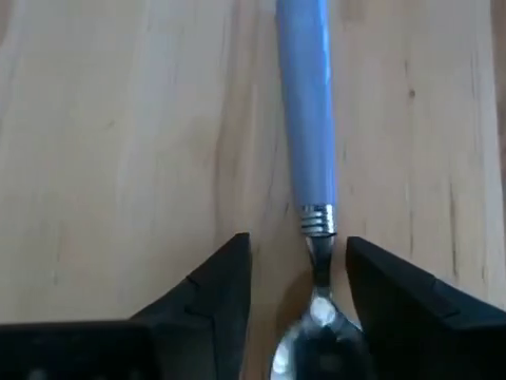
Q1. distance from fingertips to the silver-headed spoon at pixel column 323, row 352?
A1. 3.0 cm

